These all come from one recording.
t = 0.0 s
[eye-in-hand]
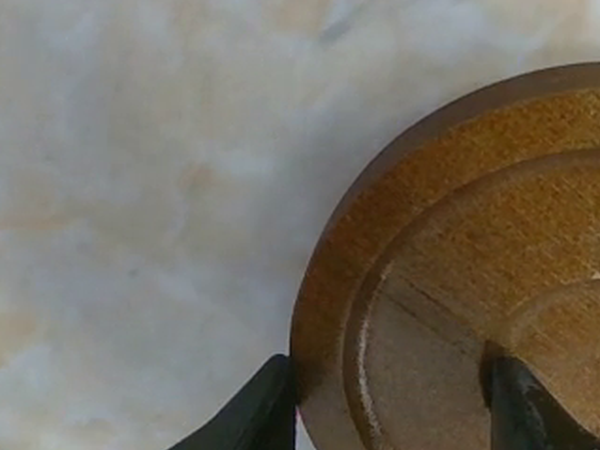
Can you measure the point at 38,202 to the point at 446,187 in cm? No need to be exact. 8
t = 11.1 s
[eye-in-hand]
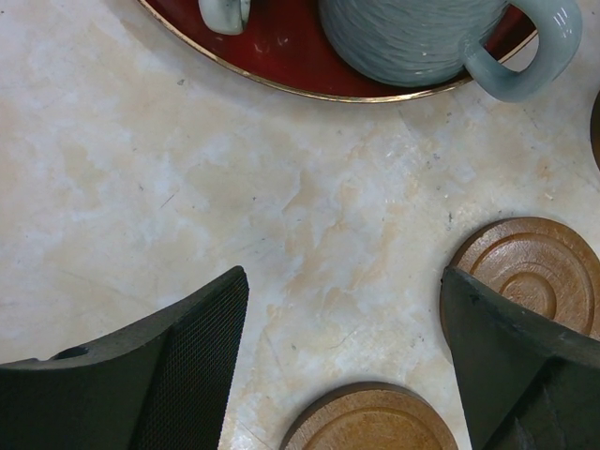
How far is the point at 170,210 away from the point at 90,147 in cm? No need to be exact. 5
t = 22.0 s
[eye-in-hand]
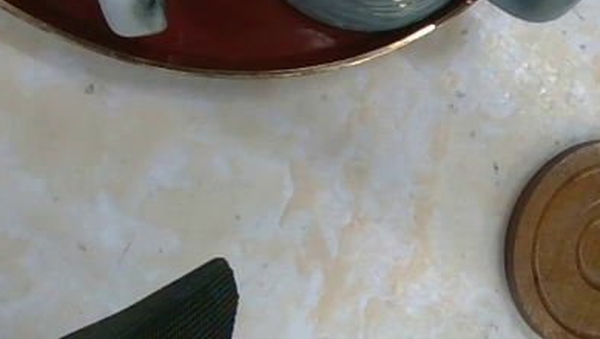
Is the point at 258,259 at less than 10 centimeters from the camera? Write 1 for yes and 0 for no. 0
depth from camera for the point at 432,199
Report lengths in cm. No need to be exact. 30
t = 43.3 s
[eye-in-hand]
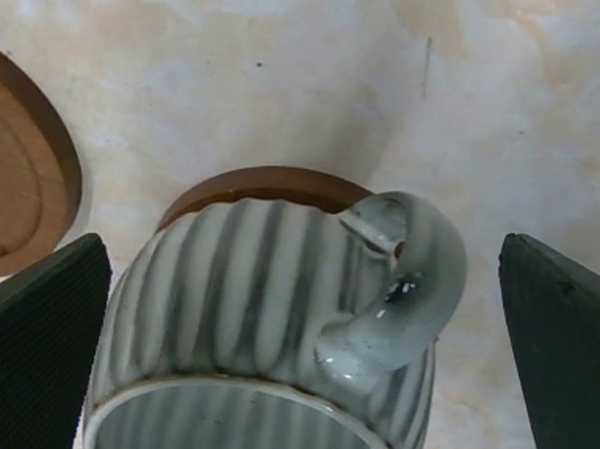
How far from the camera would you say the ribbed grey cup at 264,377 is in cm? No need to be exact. 16
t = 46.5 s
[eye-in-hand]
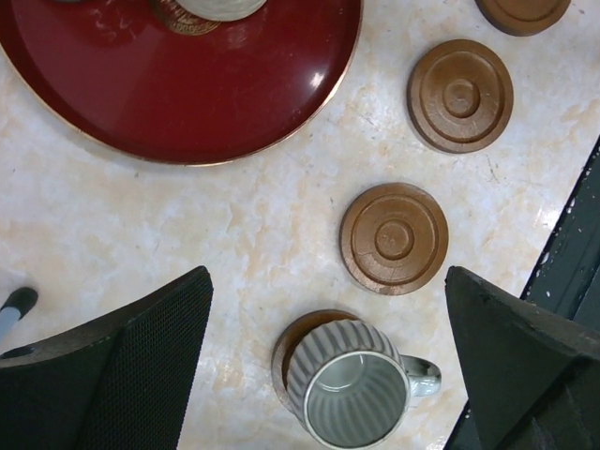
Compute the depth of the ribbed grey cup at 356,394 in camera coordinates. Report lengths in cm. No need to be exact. 38
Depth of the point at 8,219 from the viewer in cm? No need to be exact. 36
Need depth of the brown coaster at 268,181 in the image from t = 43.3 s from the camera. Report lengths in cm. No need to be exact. 22
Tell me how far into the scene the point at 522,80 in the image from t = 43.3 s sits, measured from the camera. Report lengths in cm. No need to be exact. 19
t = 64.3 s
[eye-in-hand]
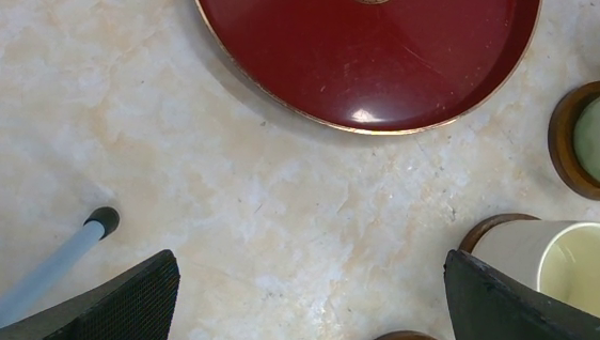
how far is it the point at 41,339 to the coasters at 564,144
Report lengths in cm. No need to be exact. 43
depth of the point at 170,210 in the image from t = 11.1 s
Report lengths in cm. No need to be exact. 24
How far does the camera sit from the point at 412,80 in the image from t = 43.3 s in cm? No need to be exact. 19
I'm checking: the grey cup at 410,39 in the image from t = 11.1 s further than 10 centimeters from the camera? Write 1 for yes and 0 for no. 1
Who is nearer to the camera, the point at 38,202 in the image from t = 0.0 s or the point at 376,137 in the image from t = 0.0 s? point at 376,137 in the image from t = 0.0 s
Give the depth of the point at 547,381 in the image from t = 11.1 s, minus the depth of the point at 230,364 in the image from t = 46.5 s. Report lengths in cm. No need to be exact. -32
